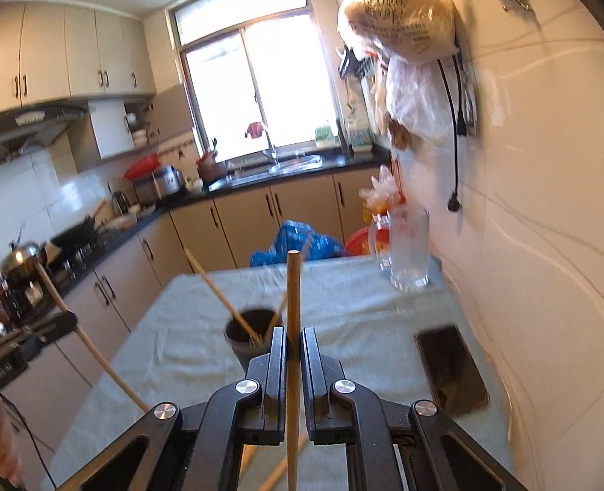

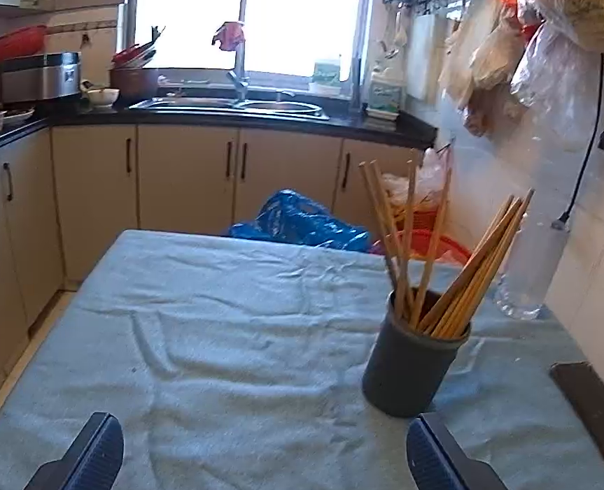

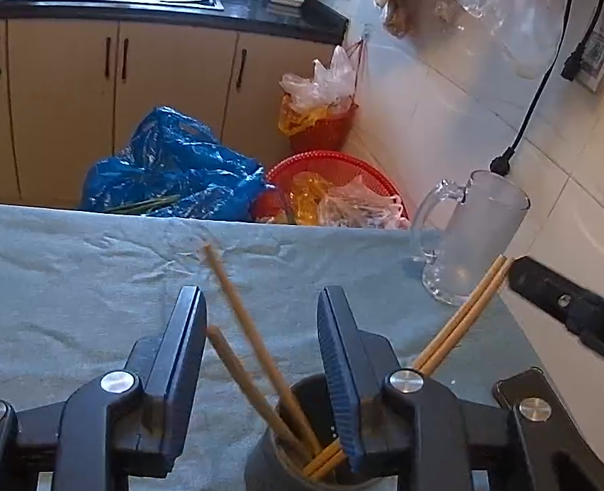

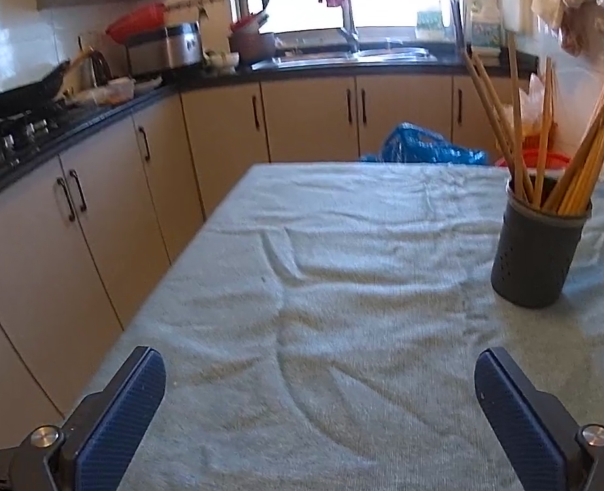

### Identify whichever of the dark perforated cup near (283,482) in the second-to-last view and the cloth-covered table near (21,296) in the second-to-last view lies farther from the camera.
It's the cloth-covered table.

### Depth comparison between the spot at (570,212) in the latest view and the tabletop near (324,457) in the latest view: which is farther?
Probably the spot at (570,212) in the latest view.

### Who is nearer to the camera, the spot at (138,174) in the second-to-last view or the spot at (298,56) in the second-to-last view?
The nearer one is the spot at (138,174) in the second-to-last view.

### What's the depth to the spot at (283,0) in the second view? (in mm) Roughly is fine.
About 1858 mm from the camera.

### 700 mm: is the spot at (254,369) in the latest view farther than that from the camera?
nope

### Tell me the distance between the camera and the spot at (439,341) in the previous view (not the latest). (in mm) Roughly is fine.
The camera is 250 mm from the spot at (439,341) in the previous view (not the latest).

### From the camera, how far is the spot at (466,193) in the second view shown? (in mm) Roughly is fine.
That's 1259 mm.

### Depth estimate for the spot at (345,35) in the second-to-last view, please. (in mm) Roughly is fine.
The spot at (345,35) in the second-to-last view sits about 1270 mm away.

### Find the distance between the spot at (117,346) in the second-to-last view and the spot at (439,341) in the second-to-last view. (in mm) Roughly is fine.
That's roughly 268 mm.

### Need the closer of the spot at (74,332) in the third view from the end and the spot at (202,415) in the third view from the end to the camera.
Closer: the spot at (202,415) in the third view from the end

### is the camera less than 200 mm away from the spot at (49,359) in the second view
nope

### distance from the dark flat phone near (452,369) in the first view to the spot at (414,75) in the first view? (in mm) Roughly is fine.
About 658 mm, straight-line.

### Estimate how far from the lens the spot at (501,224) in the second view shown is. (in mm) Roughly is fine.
374 mm or so.

